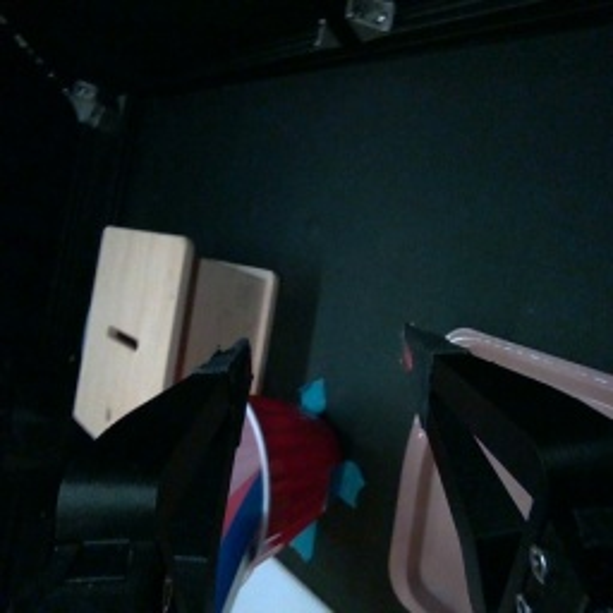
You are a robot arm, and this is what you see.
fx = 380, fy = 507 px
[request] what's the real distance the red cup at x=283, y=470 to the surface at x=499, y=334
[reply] They're about 155 millimetres apart.
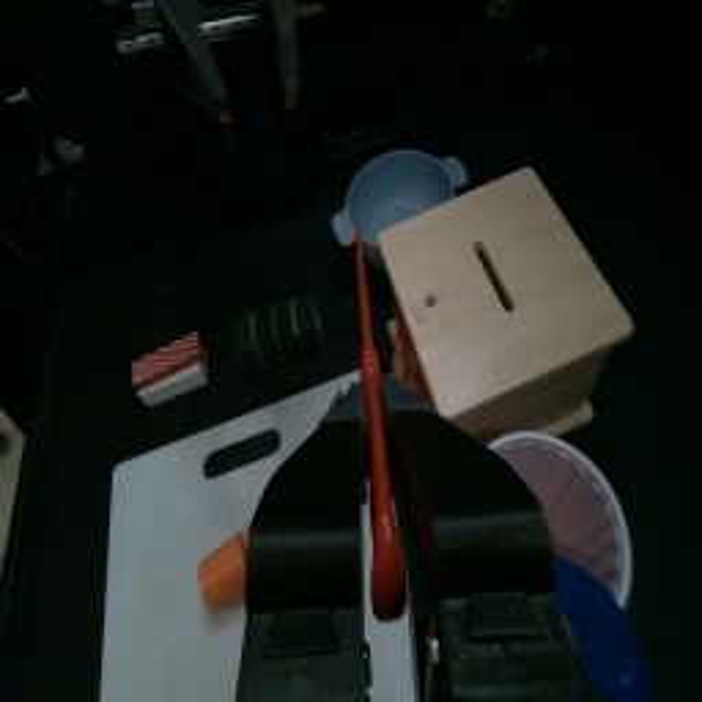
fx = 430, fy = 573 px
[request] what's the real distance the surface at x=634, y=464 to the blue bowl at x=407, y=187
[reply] They're about 320 millimetres apart.
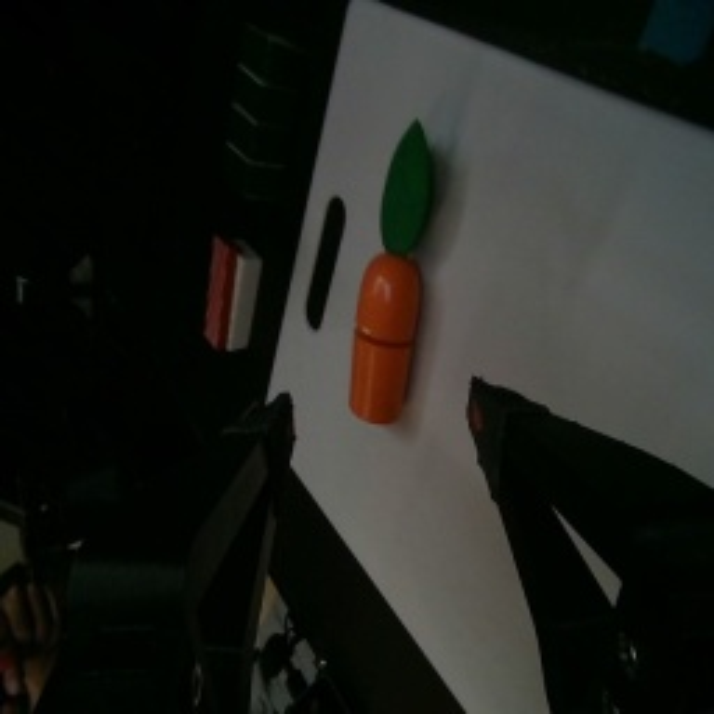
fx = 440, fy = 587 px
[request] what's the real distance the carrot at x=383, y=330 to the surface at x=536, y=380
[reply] They're about 87 millimetres apart.
